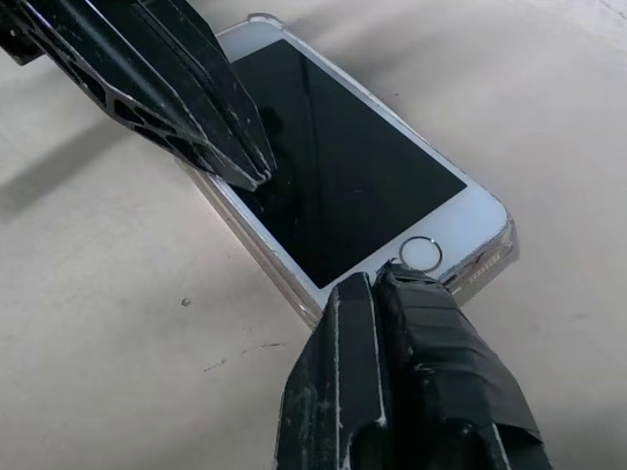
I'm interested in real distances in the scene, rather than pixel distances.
range the point at (x=591, y=417) to the point at (x=63, y=165): 15.5 centimetres
range the case located at (x=496, y=262) to the point at (x=566, y=458): 4.5 centimetres
range the point at (x=66, y=50) to the point at (x=545, y=367): 12.6 centimetres
range the point at (x=384, y=89) to the point at (x=127, y=192): 8.4 centimetres
distance from camera to the point at (x=127, y=192): 13.3 centimetres
front-most of the point at (x=63, y=165), the point at (x=591, y=417): the point at (x=591, y=417)
sensor-to-case located at (x=496, y=262) distance: 11.1 centimetres
the point at (x=66, y=50) depth (from camera): 10.1 centimetres
